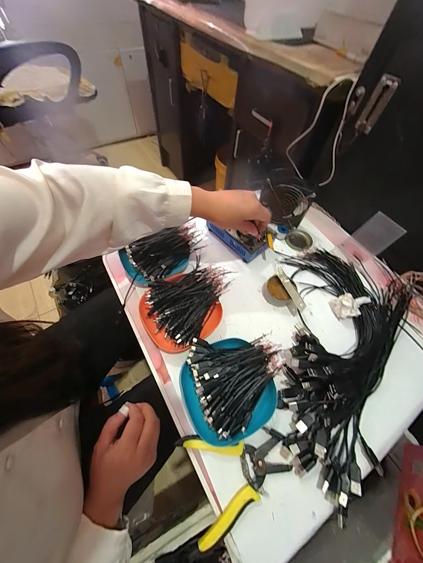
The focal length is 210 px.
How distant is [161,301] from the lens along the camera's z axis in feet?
1.216

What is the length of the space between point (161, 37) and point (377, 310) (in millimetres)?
1317

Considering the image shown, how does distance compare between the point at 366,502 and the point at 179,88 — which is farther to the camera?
the point at 179,88

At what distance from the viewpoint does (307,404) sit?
325 mm

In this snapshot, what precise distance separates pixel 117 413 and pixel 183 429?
10.4 centimetres

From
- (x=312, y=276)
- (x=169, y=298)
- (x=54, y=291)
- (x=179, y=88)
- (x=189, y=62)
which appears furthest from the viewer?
(x=179, y=88)

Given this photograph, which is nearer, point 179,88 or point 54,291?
point 54,291

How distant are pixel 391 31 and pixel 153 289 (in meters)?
0.621

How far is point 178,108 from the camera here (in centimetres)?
123.9

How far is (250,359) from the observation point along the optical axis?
33.0 centimetres

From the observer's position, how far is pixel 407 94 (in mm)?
376

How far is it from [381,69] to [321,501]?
729mm

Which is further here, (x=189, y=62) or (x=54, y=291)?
(x=189, y=62)

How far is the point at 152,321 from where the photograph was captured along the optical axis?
0.390 metres

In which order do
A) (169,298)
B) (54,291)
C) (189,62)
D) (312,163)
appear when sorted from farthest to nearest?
(189,62) > (54,291) > (312,163) > (169,298)

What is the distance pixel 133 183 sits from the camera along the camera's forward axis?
0.284m

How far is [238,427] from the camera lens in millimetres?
306

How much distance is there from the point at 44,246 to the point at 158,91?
4.616 ft

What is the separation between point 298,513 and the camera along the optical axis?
0.920 feet

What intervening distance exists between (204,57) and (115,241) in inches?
34.59

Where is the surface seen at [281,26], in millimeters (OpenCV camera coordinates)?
(190, -692, 558)

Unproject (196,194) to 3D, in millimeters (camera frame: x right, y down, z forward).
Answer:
(-24, -138, 327)

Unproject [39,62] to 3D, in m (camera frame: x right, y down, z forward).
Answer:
(-0.796, -1.018, 0.956)
